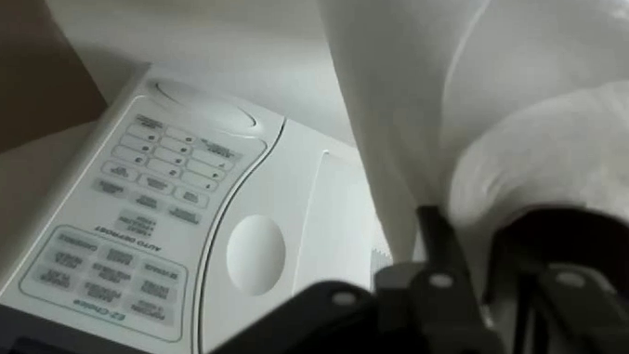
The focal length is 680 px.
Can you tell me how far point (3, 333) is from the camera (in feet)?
0.819

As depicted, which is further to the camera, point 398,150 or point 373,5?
point 373,5

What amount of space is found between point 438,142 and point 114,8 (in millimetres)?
348

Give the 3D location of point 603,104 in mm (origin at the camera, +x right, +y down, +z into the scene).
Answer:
(62, -15, 144)

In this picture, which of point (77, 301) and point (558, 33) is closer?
point (558, 33)

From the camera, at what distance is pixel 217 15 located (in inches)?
17.57

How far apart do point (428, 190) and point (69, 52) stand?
0.371 metres

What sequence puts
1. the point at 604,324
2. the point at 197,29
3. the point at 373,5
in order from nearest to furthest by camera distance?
1. the point at 604,324
2. the point at 373,5
3. the point at 197,29

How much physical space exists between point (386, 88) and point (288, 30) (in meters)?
0.272

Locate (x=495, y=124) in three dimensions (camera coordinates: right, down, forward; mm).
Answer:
(39, -12, 147)

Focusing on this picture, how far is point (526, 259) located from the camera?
0.447 ft

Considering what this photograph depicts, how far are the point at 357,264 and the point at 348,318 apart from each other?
10.11 inches

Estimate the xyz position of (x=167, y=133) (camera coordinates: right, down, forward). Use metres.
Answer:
(-0.083, -0.025, 0.390)

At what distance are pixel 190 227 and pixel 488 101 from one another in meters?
0.211

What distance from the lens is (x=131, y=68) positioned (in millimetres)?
473

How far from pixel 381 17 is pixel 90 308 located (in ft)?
0.537

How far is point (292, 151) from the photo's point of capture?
0.428 metres

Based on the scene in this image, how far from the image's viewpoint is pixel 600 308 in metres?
0.116

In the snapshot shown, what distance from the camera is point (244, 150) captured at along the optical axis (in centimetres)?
40.7

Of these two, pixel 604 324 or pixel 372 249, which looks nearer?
pixel 604 324

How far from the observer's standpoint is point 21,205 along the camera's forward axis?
0.539 meters

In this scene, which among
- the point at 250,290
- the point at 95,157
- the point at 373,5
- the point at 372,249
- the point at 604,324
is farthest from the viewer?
the point at 372,249

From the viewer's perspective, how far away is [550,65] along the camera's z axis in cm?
15.1
